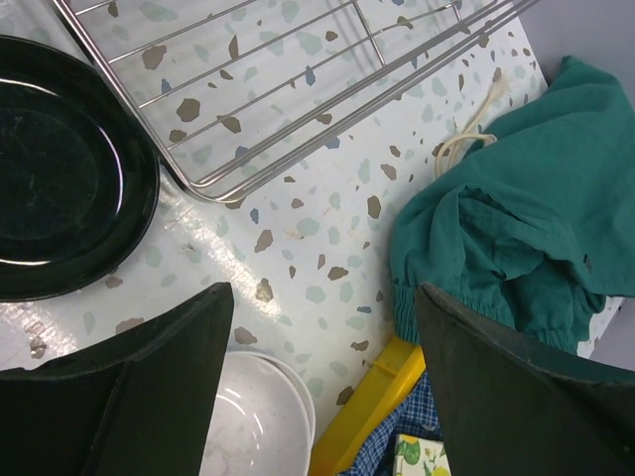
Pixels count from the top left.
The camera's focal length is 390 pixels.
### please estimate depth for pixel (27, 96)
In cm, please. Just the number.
23.1

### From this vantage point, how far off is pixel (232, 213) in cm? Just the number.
30.1

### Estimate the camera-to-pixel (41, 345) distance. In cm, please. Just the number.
24.6

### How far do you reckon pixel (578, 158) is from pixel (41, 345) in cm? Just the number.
49.5

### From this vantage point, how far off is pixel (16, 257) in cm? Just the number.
22.8

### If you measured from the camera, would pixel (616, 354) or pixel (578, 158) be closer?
pixel (578, 158)

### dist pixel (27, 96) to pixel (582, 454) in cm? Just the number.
30.2

